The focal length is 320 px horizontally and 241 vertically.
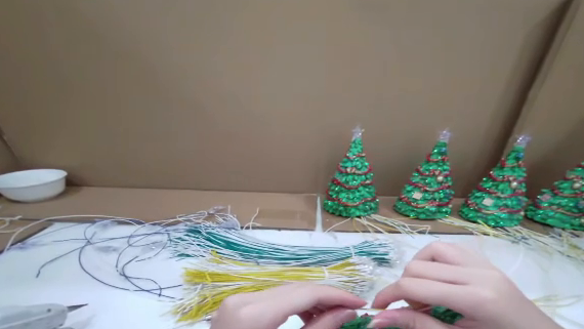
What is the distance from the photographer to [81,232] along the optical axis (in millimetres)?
485

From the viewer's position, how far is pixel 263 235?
1.565 ft

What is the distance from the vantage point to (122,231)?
49.3cm

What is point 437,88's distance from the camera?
0.601m

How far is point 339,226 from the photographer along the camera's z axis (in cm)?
50.7

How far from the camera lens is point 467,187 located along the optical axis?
638 mm

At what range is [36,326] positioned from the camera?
249mm

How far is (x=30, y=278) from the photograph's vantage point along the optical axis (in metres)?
0.383

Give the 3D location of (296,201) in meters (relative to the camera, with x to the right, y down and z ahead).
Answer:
(0.009, 0.098, 0.618)

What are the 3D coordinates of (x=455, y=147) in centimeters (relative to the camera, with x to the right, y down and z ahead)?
(32.0, -4.2, 62.7)

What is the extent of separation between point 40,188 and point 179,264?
40.6 centimetres

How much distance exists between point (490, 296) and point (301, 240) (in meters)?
0.337

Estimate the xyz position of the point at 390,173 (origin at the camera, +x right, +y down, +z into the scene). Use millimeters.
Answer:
(199, 26, 643)

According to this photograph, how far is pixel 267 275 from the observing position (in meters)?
0.341

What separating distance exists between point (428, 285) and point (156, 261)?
0.360 m
